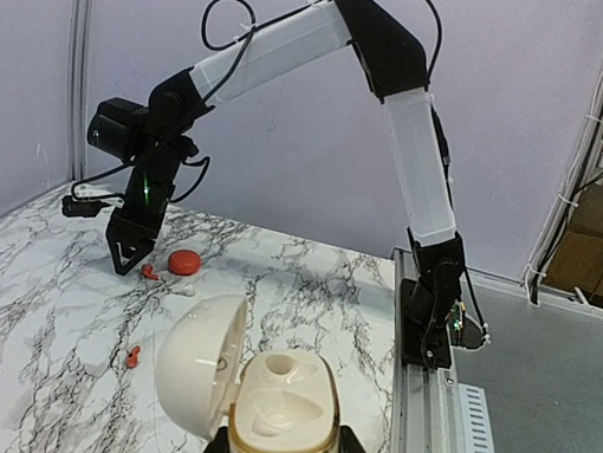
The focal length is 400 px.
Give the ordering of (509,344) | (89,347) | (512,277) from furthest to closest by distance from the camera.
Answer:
(512,277) > (509,344) > (89,347)

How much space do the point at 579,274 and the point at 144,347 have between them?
2.91 m

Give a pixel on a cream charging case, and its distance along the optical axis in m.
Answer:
[279, 418], 0.070 m

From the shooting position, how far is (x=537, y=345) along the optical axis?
552mm

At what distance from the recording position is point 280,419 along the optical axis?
0.229ft

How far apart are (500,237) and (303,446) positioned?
2.456 ft

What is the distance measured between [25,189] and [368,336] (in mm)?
711

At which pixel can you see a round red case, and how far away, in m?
[183,261], 0.563 m

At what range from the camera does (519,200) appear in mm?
671

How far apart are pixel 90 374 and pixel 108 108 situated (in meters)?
0.31

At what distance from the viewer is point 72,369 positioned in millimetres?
361

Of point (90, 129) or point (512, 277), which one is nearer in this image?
point (90, 129)

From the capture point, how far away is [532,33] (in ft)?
1.80

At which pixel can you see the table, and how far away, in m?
(1, 335), 0.368 m

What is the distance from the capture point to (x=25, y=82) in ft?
1.98

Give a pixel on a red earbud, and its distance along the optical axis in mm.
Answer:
(133, 356), 392 mm

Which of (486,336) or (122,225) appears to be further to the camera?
(486,336)

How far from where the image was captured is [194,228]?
2.270ft

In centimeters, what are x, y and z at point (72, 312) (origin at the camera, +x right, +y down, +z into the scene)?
(-28.8, 10.8, 43.7)

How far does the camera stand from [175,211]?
737 mm

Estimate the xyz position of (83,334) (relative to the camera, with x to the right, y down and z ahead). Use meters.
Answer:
(-0.257, 0.127, 0.411)
